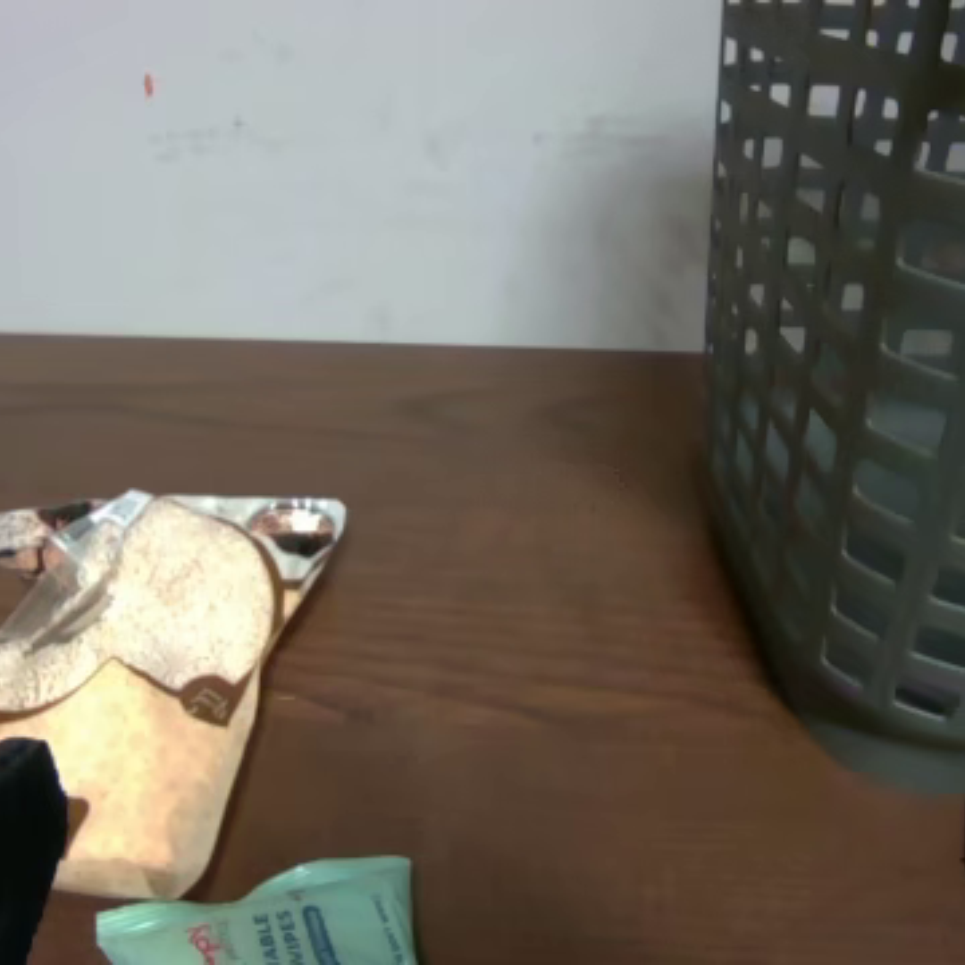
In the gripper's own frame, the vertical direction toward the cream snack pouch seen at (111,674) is down.
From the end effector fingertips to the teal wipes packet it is 0.157 m.
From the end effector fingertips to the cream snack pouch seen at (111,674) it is 0.251 m.
